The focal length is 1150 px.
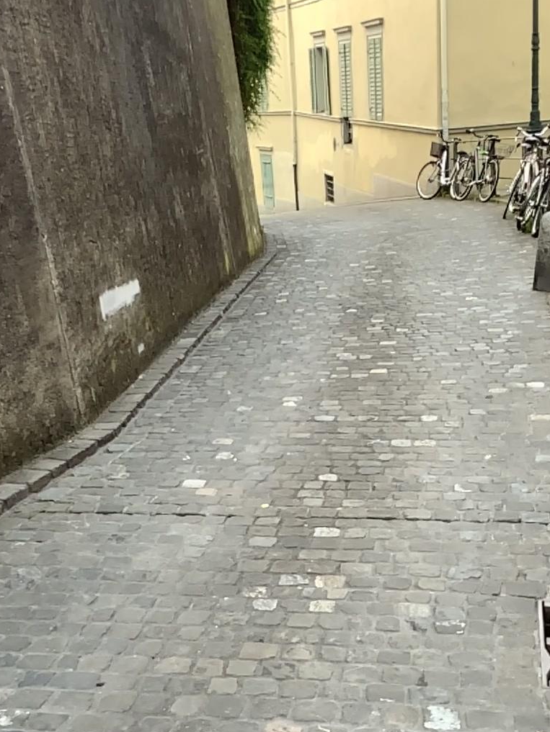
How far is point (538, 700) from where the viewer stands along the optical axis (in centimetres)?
277

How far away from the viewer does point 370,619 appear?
3251 mm

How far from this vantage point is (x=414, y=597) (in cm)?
338

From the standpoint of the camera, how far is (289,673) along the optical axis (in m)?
2.95

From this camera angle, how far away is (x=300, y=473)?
4536 mm

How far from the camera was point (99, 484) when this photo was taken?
454cm

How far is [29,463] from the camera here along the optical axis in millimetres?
4836

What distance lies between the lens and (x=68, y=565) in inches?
148

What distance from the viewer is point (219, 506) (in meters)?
4.22
